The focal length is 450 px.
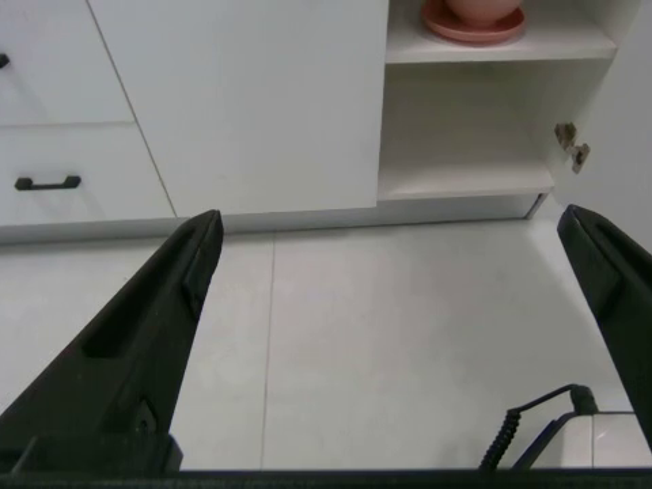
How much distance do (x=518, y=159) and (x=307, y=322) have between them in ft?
1.836

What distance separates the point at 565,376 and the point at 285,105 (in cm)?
64.7

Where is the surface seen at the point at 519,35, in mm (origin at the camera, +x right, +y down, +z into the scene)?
(317, -339, 710)

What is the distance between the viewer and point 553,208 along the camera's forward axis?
0.942 meters

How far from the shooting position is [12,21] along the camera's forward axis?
0.630 metres

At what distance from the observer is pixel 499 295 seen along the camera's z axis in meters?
0.846

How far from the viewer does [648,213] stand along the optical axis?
654 mm

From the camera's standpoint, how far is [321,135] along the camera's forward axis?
0.756 meters

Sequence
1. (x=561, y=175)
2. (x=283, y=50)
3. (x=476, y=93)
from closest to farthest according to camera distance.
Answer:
(x=283, y=50) < (x=561, y=175) < (x=476, y=93)

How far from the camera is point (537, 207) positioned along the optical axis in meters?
0.951

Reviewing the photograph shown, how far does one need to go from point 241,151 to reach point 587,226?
0.713 meters

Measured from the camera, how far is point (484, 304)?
83.5 centimetres

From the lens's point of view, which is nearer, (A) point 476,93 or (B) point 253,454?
(B) point 253,454

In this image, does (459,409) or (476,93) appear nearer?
(459,409)

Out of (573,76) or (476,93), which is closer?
(573,76)

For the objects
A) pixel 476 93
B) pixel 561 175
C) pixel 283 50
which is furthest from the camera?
pixel 476 93

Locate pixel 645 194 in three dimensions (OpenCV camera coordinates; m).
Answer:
(0.498, -0.077, 0.655)

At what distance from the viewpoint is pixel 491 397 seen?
0.720m

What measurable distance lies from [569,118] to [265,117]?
0.561 metres

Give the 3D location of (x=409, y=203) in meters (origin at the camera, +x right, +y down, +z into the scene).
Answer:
(0.180, -0.086, 0.934)

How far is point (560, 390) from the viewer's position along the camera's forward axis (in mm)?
687

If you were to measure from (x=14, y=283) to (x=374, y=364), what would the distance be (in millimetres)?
726

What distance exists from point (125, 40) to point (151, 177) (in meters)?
0.239
